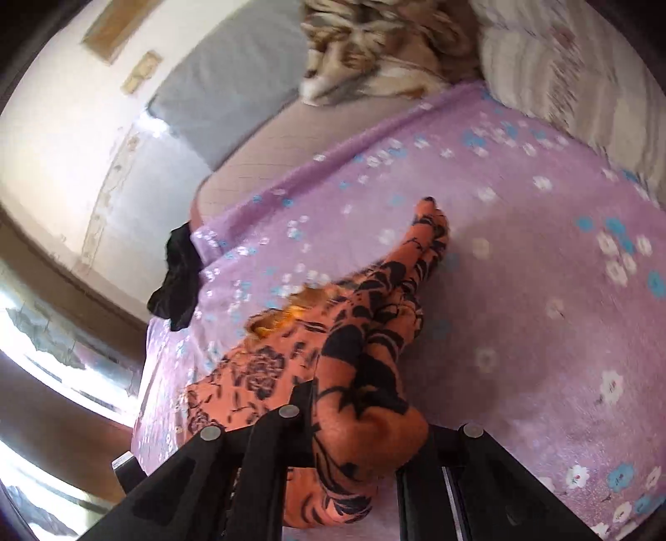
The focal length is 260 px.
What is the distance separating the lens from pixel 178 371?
0.529m

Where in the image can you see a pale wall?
(75, 125)

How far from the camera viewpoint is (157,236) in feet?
4.555

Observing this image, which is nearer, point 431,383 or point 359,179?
point 431,383

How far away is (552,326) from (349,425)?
0.621 feet

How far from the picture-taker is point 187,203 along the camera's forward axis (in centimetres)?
164.0

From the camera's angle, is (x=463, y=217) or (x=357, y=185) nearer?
(x=463, y=217)

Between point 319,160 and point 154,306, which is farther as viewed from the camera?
point 154,306

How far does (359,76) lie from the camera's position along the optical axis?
38.4 centimetres

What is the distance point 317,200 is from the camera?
506 mm

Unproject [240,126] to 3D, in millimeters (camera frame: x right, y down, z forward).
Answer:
(-261, -447, 547)

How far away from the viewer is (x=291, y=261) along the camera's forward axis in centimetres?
45.3

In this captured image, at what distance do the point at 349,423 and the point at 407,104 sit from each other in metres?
0.562

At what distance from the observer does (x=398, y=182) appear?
0.384 meters

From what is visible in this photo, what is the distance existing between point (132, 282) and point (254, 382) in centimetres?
134.9

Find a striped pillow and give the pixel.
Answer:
(562,63)

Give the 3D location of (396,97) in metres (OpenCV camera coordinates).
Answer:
(0.121, -0.404, 0.406)

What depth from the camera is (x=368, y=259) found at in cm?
33.8

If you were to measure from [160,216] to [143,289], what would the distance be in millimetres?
616
